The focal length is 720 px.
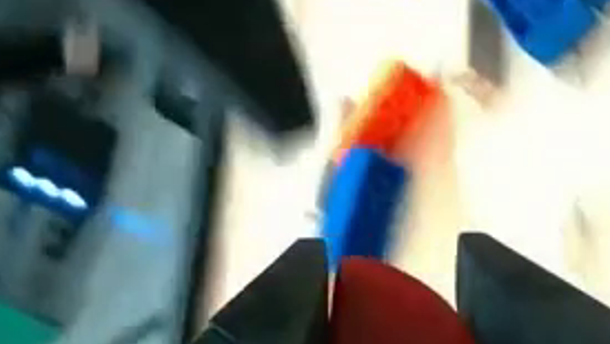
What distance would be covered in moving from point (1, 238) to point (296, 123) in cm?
398.6

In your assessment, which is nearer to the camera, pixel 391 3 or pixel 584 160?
pixel 584 160

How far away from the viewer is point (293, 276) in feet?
0.292

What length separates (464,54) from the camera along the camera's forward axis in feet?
1.145

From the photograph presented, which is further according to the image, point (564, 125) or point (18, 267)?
point (18, 267)

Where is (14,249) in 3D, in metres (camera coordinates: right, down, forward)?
(-1.520, 0.405, 3.802)

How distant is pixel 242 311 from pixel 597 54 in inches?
10.99

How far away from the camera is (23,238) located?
150.59 inches

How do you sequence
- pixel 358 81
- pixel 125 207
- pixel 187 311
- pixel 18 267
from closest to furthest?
pixel 358 81 → pixel 187 311 → pixel 125 207 → pixel 18 267

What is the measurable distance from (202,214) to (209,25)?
1.378 feet

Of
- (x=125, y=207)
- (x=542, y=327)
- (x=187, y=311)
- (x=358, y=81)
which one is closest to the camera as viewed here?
(x=542, y=327)

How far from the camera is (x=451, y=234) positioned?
339 millimetres

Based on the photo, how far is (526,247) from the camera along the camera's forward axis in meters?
0.300

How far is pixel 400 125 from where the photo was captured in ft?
1.294

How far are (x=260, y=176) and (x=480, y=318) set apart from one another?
1.412 ft

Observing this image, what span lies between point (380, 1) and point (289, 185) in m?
0.141

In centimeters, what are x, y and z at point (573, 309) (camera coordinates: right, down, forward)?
(2.9, 1.5, 7.8)

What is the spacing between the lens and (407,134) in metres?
0.397

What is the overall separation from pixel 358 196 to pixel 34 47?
8.19 inches

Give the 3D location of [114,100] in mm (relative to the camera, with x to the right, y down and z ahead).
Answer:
(-1108, -415, 4193)

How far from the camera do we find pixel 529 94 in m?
0.337

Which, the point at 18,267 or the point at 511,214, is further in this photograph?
the point at 18,267

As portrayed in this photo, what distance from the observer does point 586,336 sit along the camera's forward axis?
0.235 ft
